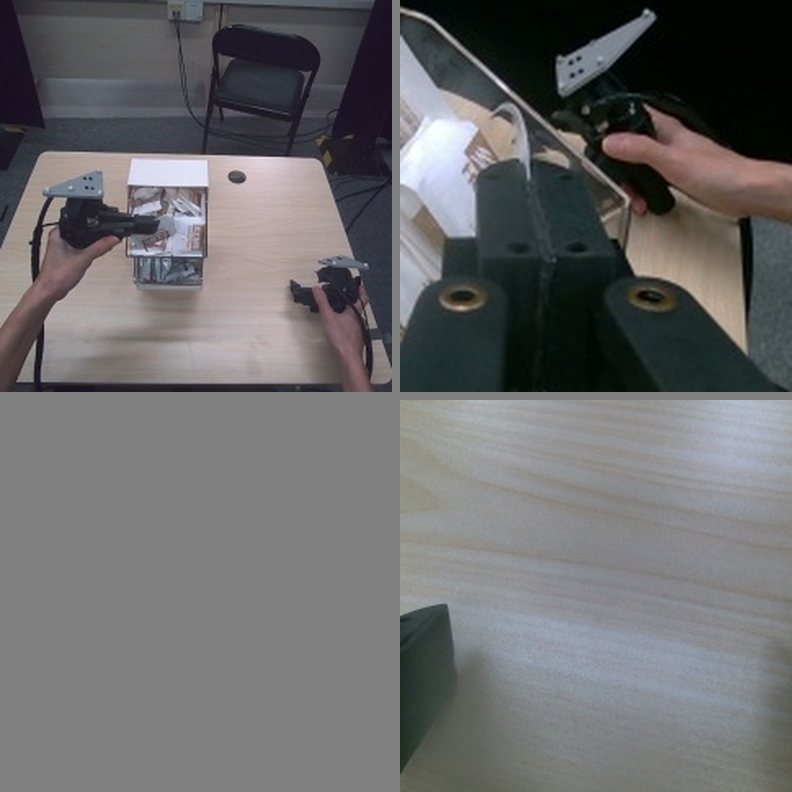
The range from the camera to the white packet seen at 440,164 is 6.2 inches.
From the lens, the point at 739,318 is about 18.6 inches away.
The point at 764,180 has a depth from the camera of 18.0 inches.
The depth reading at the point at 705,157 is 18.0 inches.
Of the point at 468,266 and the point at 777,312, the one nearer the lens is the point at 468,266.
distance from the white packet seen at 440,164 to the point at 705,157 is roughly 12.8 inches
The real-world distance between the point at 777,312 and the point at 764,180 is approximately 46.5 inches.
